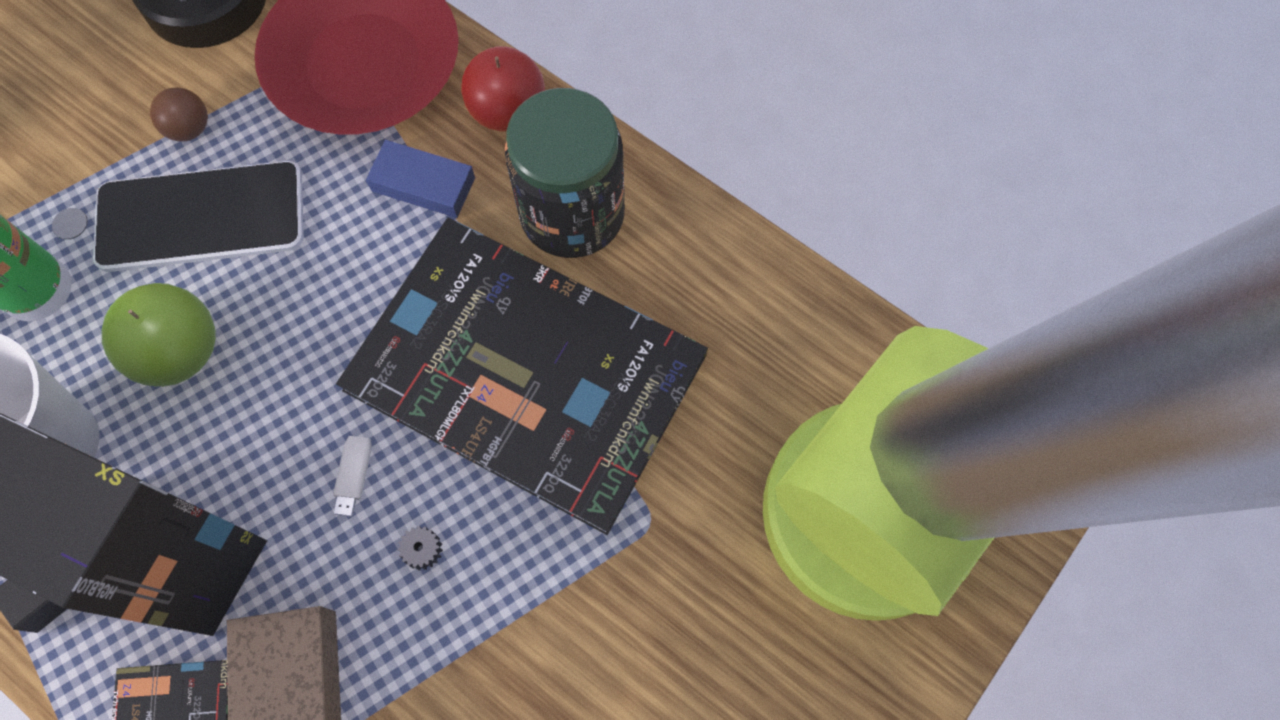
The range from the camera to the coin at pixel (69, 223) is 75.8 cm.
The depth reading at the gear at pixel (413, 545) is 66.7 cm.
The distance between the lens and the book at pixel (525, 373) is 70.4 cm.
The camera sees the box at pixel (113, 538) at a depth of 50.6 cm.
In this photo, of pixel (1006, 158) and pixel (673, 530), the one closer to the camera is pixel (673, 530).
